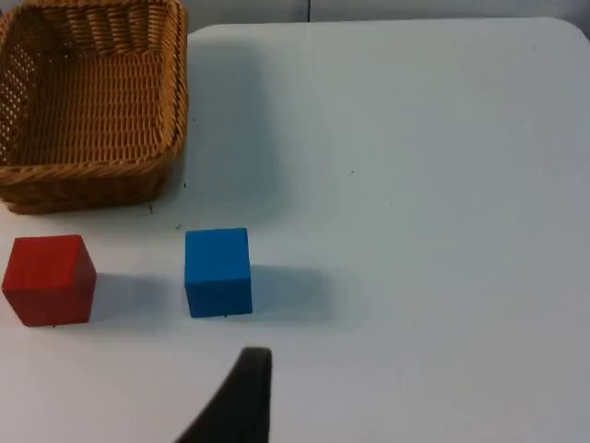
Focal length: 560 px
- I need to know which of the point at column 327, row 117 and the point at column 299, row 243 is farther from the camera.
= point at column 327, row 117
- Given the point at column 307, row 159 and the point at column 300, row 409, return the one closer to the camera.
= point at column 300, row 409
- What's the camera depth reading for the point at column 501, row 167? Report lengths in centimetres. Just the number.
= 57.3
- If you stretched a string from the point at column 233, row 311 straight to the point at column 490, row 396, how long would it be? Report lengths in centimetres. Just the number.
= 20.3
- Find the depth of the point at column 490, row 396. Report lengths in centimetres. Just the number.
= 41.3
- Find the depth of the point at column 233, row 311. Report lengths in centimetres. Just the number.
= 45.0
